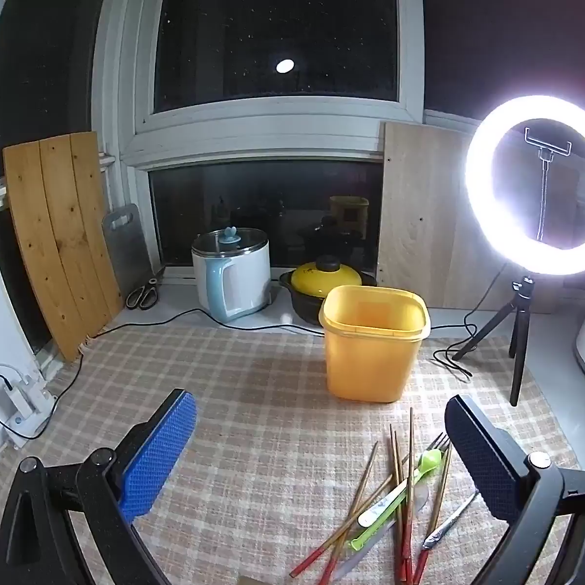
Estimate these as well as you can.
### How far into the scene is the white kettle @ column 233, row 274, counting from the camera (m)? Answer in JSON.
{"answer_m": 0.568}

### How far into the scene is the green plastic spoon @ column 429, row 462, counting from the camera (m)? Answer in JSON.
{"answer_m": 0.324}

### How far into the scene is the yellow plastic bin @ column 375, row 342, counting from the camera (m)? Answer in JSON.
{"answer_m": 0.366}

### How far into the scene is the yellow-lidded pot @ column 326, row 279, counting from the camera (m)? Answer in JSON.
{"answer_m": 0.577}

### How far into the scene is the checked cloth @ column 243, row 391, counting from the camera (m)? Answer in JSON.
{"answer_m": 0.448}

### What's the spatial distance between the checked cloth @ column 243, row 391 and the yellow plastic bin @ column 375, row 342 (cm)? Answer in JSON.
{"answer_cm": 22.2}

